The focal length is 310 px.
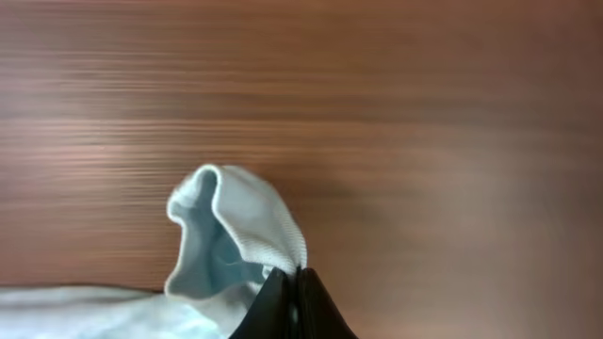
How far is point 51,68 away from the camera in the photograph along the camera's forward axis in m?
0.148

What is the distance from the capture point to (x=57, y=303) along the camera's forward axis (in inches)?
6.12

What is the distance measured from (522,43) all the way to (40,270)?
0.280 metres

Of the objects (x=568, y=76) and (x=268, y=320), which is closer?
(x=268, y=320)

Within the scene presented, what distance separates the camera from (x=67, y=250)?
0.154 meters

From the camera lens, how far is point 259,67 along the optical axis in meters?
0.155

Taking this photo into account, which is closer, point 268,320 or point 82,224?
point 268,320

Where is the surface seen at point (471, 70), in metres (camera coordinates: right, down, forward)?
(0.093, -0.053, 0.163)

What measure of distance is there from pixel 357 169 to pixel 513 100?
0.309ft

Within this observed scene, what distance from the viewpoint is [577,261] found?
17.5cm

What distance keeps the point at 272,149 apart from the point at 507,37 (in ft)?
0.460

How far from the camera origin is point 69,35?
0.483 ft

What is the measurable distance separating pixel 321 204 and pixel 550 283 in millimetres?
142

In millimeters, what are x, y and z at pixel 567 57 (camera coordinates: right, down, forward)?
(148, -61, 167)

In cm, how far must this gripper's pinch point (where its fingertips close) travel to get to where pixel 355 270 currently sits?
8.0

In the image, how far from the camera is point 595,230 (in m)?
0.174

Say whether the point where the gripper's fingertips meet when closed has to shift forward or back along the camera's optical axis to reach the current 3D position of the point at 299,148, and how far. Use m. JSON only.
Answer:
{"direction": "forward", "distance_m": 0.064}

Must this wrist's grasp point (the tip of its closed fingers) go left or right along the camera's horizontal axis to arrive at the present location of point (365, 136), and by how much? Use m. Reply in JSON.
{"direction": "right", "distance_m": 0.035}

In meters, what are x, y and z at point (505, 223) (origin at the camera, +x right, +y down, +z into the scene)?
(0.116, 0.031, 0.170)

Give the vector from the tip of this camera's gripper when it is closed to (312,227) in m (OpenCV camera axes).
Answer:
(0.007, -0.003, 0.068)

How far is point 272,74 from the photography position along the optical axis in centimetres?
15.6

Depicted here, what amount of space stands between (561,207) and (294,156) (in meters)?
0.155

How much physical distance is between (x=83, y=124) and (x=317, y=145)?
0.118 m

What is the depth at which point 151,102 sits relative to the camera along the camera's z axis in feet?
0.499

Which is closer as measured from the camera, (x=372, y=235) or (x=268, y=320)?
(x=268, y=320)
